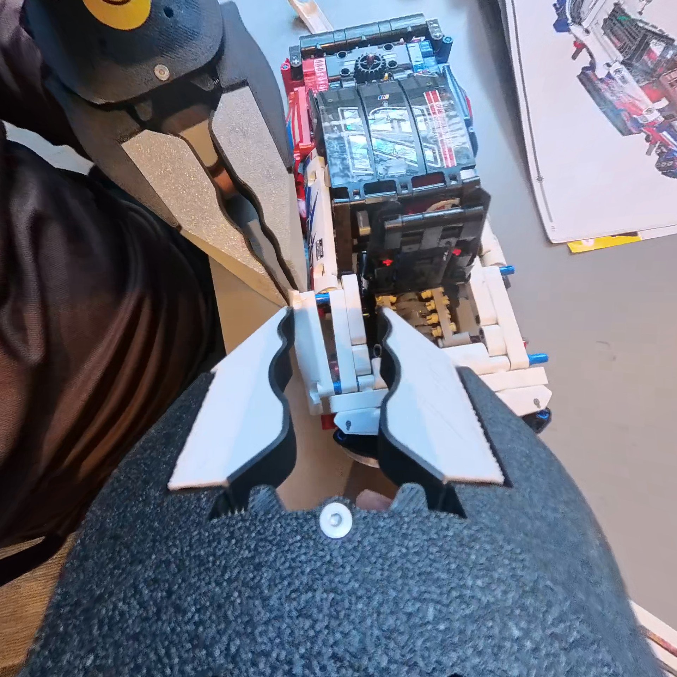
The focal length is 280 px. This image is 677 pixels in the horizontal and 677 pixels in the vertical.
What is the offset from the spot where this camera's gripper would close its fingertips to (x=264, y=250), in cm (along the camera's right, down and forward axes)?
(-5.9, -5.6, 7.6)

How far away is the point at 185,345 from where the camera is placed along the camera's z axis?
292mm

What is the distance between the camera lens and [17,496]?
19.1 centimetres

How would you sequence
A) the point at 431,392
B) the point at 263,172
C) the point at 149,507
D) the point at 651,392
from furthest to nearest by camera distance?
the point at 651,392
the point at 263,172
the point at 431,392
the point at 149,507

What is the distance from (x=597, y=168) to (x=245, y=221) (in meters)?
0.281

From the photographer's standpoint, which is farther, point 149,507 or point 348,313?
point 348,313

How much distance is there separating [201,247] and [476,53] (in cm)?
29.8

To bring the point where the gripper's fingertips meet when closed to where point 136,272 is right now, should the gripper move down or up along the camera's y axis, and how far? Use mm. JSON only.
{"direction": "up", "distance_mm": 45}

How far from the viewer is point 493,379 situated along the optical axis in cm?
13.4

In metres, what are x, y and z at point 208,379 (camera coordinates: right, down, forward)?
(-0.041, 0.013, 0.090)

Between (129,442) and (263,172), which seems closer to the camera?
(263,172)

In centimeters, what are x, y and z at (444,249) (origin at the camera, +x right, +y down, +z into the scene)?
(4.7, -3.9, 12.5)

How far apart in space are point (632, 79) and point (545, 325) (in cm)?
22.1

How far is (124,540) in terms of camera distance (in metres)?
0.052

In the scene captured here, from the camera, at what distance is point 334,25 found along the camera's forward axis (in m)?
0.262

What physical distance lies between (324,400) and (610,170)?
282mm

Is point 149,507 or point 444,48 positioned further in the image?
point 444,48

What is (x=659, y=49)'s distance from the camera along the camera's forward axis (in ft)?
0.754

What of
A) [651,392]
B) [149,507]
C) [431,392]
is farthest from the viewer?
[651,392]

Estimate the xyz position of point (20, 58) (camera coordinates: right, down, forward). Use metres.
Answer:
(-0.197, -0.174, 0.176)

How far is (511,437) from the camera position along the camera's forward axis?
0.235 ft

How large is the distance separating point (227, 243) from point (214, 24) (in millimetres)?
91

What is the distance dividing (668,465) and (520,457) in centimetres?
21.1

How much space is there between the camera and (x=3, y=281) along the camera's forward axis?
17.6 cm

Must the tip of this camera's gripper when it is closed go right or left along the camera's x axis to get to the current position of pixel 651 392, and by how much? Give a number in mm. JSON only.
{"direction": "right", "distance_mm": 211}

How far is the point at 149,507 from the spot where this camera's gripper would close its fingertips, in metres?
0.114

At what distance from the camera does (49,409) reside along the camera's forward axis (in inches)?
7.50
